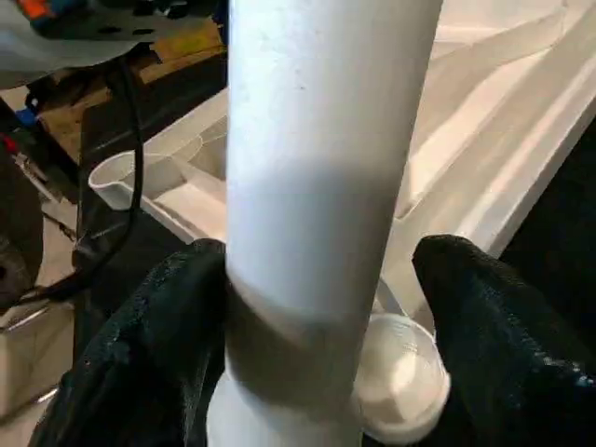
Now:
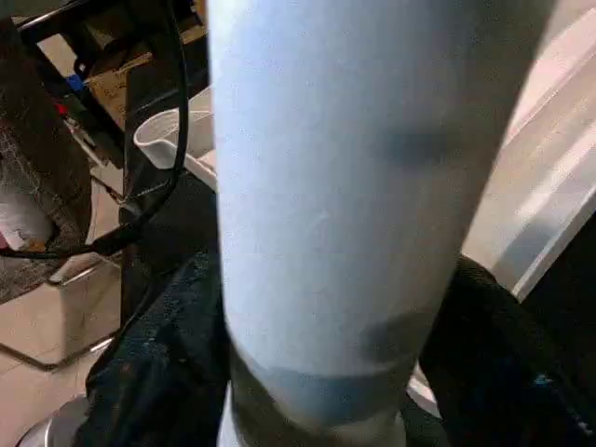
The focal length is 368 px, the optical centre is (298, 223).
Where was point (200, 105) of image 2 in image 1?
[157, 148]
